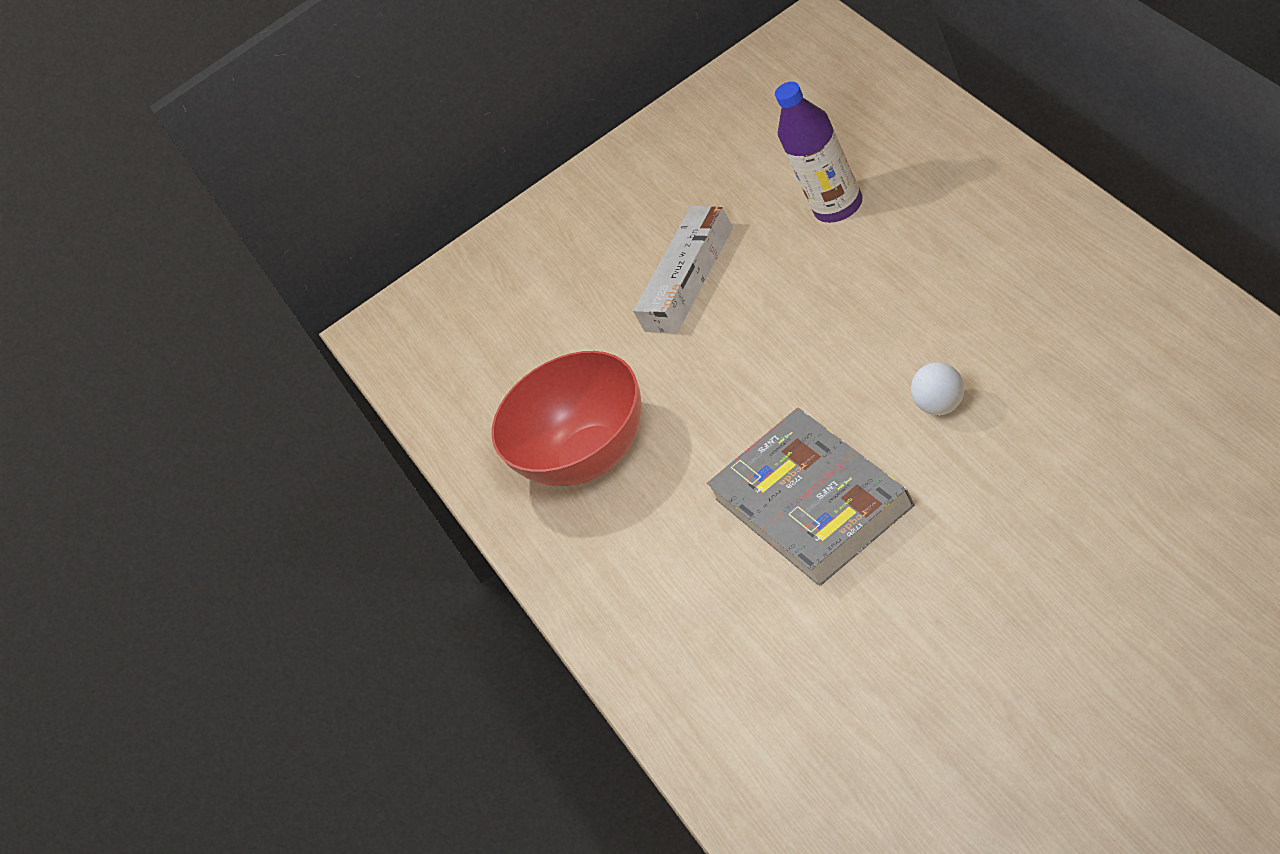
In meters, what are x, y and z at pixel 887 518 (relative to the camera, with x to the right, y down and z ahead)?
(0.257, 0.095, 2.468)

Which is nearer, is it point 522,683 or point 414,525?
point 522,683

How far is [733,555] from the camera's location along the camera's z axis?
253.1 centimetres

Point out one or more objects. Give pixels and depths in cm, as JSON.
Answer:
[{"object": "bottle", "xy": [816, 156], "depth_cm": 275.3}, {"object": "box", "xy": [683, 269], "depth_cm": 281.4}]

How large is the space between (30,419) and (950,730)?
2.425 m

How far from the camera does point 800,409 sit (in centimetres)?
259.8

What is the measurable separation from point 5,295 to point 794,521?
2.493 metres

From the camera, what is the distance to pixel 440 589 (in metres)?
3.551

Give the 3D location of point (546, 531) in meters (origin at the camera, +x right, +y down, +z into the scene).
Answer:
(-0.105, 0.117, 2.665)

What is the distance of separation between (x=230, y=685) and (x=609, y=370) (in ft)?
3.727

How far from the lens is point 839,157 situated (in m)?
2.774

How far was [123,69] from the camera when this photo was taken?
493.7 centimetres

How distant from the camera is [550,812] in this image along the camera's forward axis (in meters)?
3.186

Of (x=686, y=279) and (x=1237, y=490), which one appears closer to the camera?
(x=1237, y=490)

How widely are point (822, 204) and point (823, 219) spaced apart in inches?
1.07

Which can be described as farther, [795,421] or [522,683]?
[522,683]

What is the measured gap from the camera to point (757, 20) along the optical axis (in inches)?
127.30

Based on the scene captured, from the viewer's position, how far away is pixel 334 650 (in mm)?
3551
